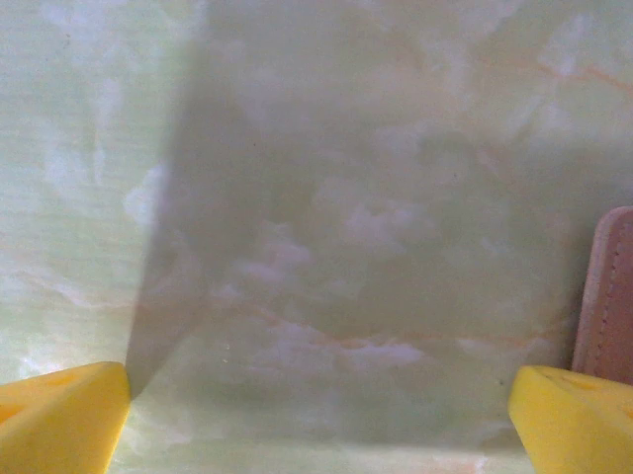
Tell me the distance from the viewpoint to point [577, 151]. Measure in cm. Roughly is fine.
approximately 8 cm

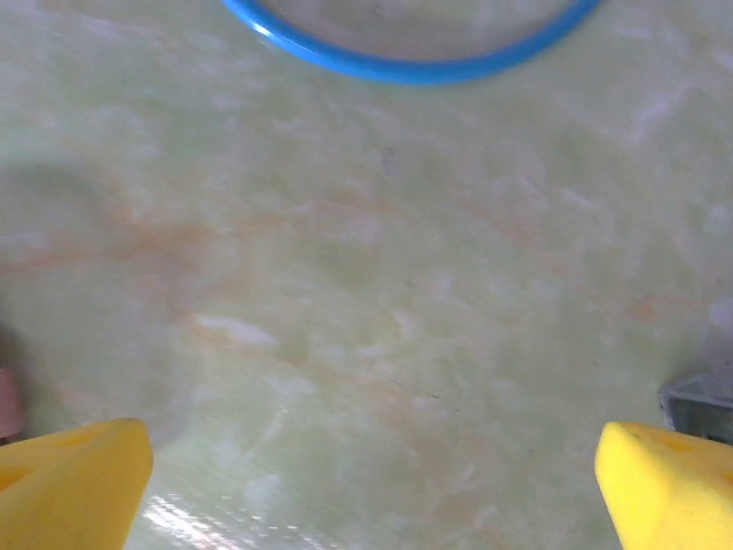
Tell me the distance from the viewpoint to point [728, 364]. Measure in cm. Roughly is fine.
approximately 21 cm

